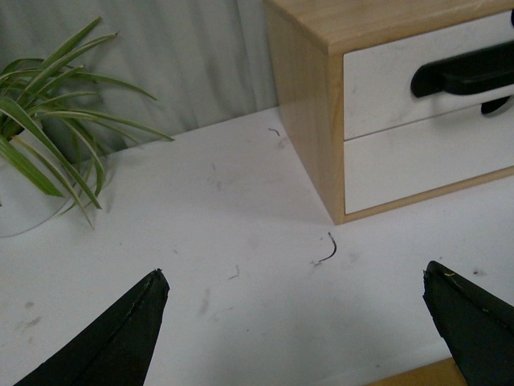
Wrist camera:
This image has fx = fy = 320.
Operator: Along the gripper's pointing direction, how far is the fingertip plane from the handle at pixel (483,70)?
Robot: 18.9 cm or so.
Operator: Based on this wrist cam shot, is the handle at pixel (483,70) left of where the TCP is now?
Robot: no
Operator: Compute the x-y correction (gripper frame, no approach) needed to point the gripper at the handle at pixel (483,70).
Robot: The gripper should go 17.0 cm to the right and 3.1 cm up.
